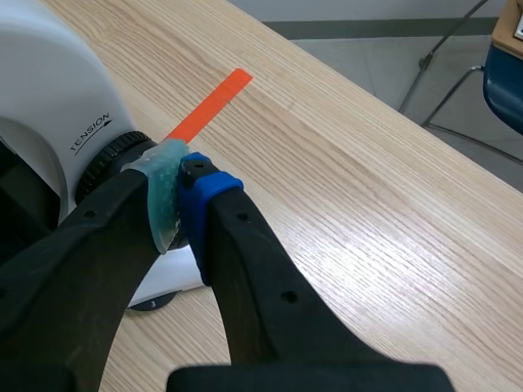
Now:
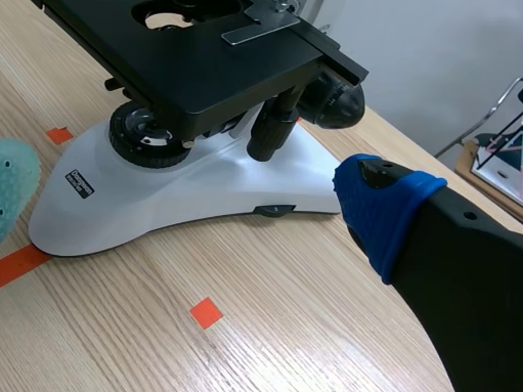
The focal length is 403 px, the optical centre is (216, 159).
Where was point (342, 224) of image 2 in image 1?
hidden
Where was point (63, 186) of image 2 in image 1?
out of view
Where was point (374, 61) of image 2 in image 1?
out of view
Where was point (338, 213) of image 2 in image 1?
hidden
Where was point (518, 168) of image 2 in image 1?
out of view
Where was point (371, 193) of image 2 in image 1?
on the gripper
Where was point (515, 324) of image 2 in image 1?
on the gripper
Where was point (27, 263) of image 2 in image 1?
out of view
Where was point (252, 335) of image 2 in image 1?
out of view
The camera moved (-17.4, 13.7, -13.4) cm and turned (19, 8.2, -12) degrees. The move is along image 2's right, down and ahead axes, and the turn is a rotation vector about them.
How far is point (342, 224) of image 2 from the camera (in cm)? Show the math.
Match in image 1: hidden, so can't triangulate
Depth by eye ≈ 41.0 cm
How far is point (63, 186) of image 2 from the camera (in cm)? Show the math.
Match in image 1: out of view, so can't triangulate
Depth by eye ≈ 28.3 cm
